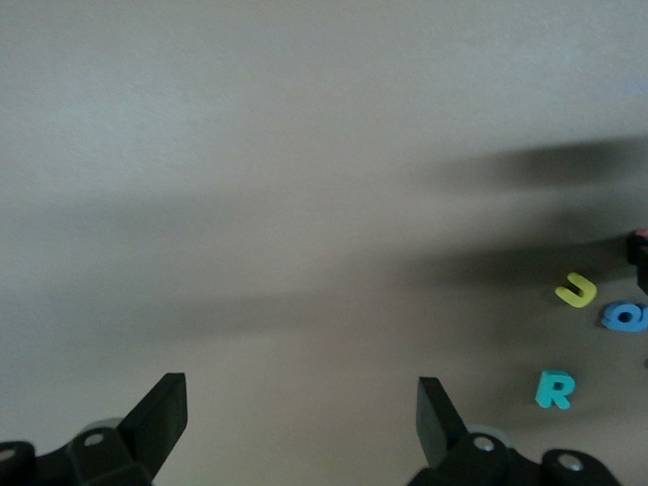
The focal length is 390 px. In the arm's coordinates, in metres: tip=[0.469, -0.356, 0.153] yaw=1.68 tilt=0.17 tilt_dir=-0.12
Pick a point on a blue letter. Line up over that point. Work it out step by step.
Blue letter: at (625, 317)
Going straight down, the gripper lands at: (322, 273)
Gap right in the image: about 0.248 m
Gap up in the image: about -0.041 m
Image right, in the arm's axes = (cos(yaw), sin(yaw)) = (cos(1.68), sin(1.68)) = (-0.109, 0.994)
Image up, in the arm's axes = (-sin(yaw), cos(yaw)) = (-0.994, -0.109)
Move = gap right * image right + gap up * image up = 0.248 * (-0.109, 0.994) + (-0.041) * (-0.994, -0.109) = (0.014, 0.251) m
Target = tip + move = (0.469, -0.356) + (0.014, 0.251) = (0.483, -0.105) m
Length of the move = sqrt(0.014^2 + 0.251^2) = 0.251 m
Lined up before the move (within 0.02 m)? 0.251 >= 0.02, so no
